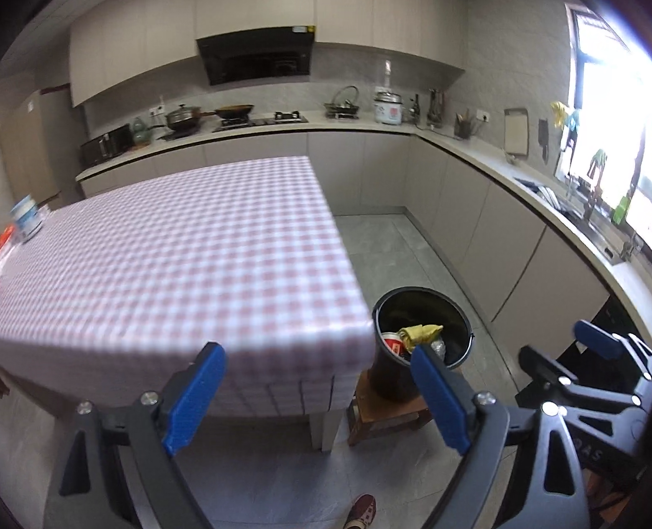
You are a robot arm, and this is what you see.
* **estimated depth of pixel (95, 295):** 31.6 cm
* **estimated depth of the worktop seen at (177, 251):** 41.4 cm
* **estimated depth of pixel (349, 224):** 213.5 cm
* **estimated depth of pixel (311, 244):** 43.2 cm
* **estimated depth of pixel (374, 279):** 164.3 cm
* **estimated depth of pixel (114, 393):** 29.5 cm
